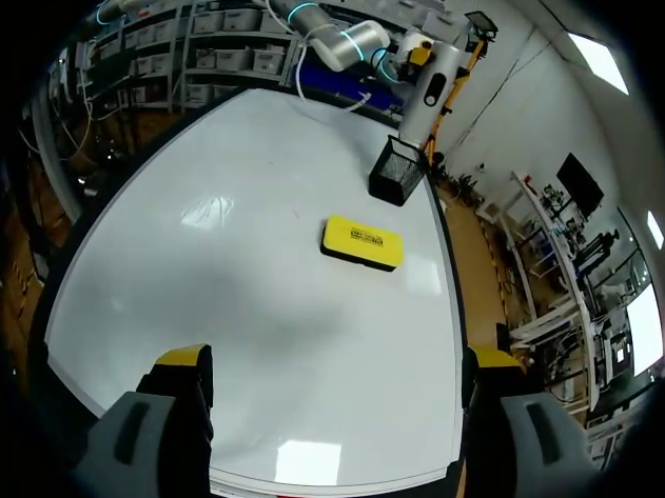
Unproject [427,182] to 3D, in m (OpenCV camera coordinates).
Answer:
(0.234, -0.166, 0.499)

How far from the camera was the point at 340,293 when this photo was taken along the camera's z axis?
0.857 feet

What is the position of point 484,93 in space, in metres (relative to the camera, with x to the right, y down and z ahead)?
(1.657, -1.742, 1.556)

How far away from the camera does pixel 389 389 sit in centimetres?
20.7

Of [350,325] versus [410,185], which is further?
[410,185]

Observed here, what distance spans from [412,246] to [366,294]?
0.131 metres

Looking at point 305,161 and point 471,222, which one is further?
point 471,222

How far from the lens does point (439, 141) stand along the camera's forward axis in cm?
218.9

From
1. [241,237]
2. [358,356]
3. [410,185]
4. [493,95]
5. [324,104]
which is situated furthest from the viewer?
[493,95]

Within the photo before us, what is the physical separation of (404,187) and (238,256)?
289 mm

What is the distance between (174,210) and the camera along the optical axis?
9.92 inches

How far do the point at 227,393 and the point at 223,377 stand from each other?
16 millimetres

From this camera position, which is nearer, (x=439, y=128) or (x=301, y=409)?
(x=301, y=409)

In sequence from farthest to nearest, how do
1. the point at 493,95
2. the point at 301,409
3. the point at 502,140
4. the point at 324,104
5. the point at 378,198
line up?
the point at 502,140
the point at 493,95
the point at 324,104
the point at 378,198
the point at 301,409

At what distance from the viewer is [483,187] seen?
2.509 m

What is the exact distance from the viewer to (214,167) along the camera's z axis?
0.318 metres

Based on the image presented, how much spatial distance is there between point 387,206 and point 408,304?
0.184 m

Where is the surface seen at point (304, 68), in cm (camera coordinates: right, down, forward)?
(-24.6, -150.5, 139.4)

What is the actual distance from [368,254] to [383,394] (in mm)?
173

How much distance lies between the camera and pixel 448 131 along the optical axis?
2.057 metres

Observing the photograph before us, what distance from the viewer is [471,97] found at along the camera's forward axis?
165.3 cm

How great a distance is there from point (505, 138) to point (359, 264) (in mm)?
2977

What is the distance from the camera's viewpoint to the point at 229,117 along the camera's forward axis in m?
0.426
